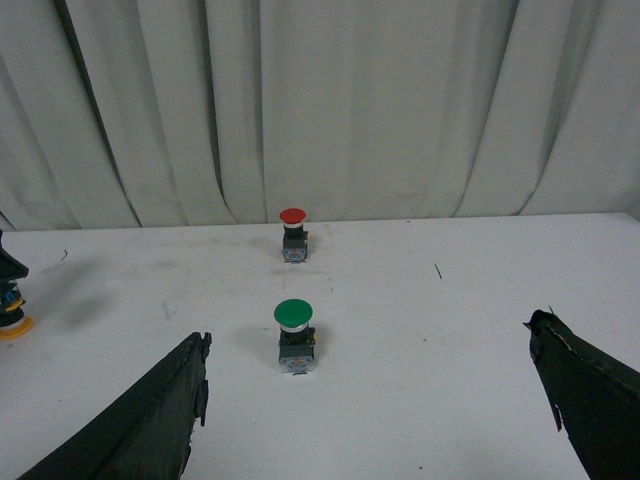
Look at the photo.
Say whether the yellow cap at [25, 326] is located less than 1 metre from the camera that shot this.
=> yes
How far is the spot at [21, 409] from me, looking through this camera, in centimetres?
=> 39.6 centimetres
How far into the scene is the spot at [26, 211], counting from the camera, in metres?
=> 0.688 metres
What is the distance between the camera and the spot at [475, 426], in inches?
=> 14.4 inches
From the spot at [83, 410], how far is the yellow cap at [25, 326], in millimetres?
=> 177 millimetres
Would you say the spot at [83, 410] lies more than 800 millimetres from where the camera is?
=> no
